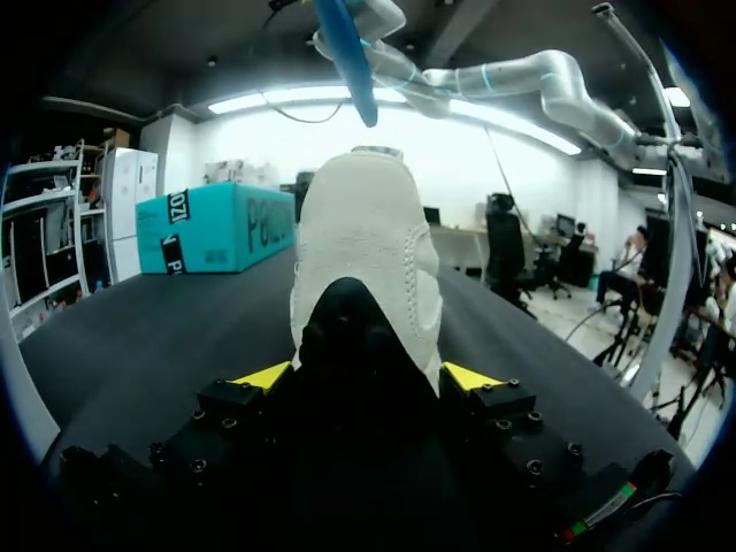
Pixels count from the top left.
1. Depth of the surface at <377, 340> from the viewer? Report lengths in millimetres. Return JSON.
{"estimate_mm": 69}
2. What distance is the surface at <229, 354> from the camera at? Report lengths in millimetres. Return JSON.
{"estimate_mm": 153}
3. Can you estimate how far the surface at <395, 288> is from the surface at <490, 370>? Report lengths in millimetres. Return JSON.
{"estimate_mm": 115}
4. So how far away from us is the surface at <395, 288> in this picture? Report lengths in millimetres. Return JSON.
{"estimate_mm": 76}
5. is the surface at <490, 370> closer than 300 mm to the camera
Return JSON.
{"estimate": true}
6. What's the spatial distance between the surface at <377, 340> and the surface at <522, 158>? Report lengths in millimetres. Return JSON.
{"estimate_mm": 4358}
